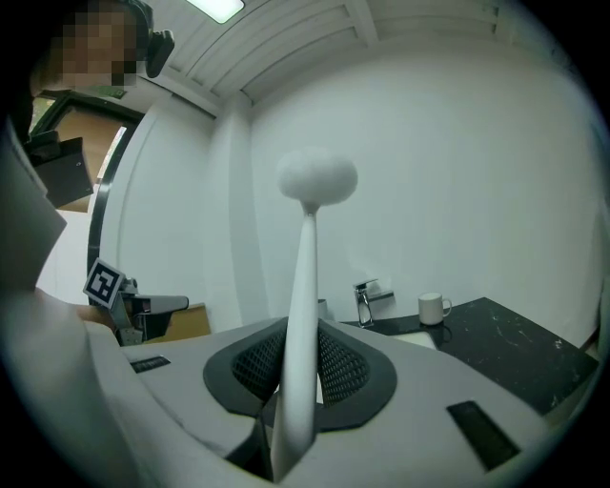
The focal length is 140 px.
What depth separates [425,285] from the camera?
1.583 ft

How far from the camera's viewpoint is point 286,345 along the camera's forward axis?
90 millimetres

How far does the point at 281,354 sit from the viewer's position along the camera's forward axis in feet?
0.289

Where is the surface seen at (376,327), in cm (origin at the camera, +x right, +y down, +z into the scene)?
(29.1, 35.2, 51.0)

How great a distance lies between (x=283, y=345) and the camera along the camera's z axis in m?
0.092

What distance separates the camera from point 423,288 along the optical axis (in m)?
0.486

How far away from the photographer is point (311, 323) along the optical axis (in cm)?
9.9

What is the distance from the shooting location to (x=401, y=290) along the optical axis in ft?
1.755

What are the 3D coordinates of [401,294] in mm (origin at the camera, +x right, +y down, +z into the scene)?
(414, 223, 534)

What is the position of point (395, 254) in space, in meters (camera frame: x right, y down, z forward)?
(0.383, 0.054, 0.558)

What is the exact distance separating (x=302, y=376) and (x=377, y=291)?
0.617 metres

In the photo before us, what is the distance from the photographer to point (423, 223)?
0.495 meters

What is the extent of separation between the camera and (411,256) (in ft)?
1.720
